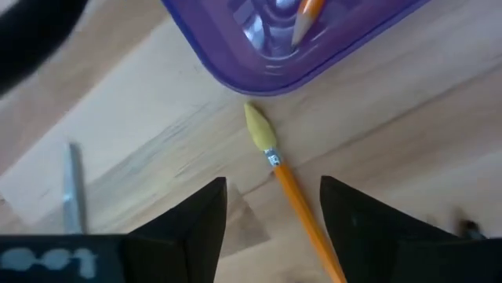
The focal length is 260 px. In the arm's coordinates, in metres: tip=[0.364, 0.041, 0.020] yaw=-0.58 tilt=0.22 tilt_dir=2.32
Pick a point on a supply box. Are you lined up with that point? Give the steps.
Supply box: pixel (267, 47)
Going straight down, the gripper lands at: (282, 168)
Gap right in the image ≈ -0.008 m
Gap up in the image ≈ 0.058 m
Image right, in the arm's axes = (cos(yaw), sin(yaw)) = (cos(-0.58), sin(-0.58)) = (0.836, -0.548)
Image up, in the arm's axes = (-sin(yaw), cos(yaw)) = (0.548, 0.836)
Move = gap right · image right + gap up · image up = -0.008 · (0.836, -0.548) + 0.058 · (0.548, 0.836) = (0.025, 0.053) m
New position = tip + move = (0.364, 0.041) + (0.025, 0.053) = (0.389, 0.094) m
Length of the move = √(0.025² + 0.053²) = 0.059 m
Lined up (within 0.02 m)? 0.059 ≥ 0.02, so no
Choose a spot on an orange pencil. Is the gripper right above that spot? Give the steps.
Orange pencil: pixel (302, 208)
Going straight down, the gripper lands at: (282, 168)
Gap right in the image ≈ 0.011 m
Gap up in the image ≈ -0.023 m
Image right, in the arm's axes = (cos(yaw), sin(yaw)) = (cos(-0.58), sin(-0.58)) = (0.836, -0.548)
Image up, in the arm's axes = (-sin(yaw), cos(yaw)) = (0.548, 0.836)
Move = gap right · image right + gap up · image up = 0.011 · (0.836, -0.548) + (-0.023) · (0.548, 0.836) = (-0.003, -0.025) m
New position = tip + move = (0.364, 0.041) + (-0.003, -0.025) = (0.361, 0.016) m
Length of the move = √((-0.003)² + (-0.025)²) = 0.025 m
Lined up (within 0.02 m)? 0.025 ≥ 0.02, so no
